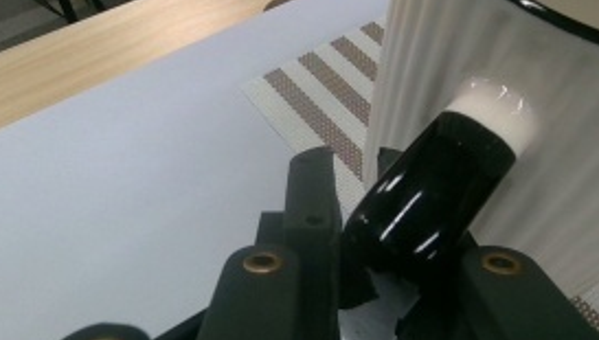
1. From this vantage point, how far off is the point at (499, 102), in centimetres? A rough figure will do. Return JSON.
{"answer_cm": 7}
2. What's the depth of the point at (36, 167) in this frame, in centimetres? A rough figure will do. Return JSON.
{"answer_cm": 23}
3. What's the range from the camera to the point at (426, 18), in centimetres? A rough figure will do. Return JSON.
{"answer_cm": 8}
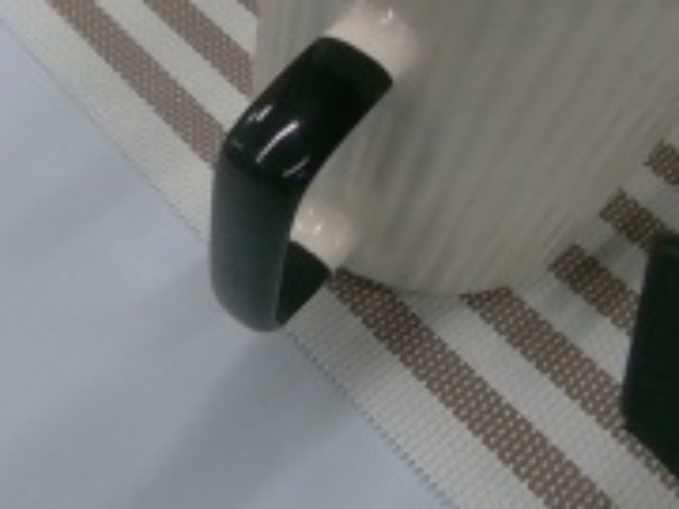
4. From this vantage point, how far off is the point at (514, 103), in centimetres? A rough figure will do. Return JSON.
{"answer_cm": 14}
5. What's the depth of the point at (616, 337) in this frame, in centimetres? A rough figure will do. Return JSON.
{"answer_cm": 21}
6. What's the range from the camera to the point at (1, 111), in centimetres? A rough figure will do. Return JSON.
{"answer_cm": 21}
